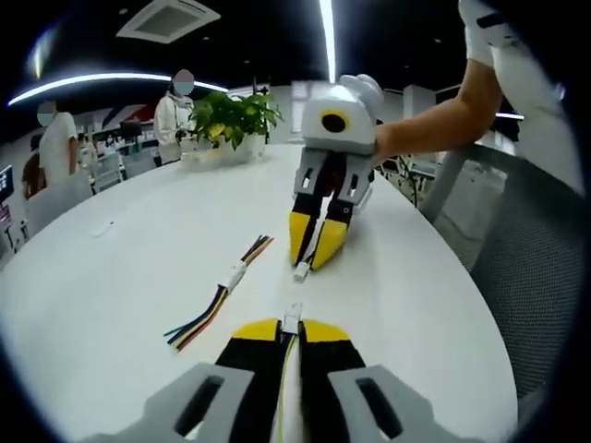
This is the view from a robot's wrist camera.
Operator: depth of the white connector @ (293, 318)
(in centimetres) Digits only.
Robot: 12.4
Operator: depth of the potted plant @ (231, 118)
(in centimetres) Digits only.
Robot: 60.0
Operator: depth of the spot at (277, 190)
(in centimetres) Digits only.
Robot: 40.4
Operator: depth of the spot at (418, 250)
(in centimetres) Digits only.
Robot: 20.8
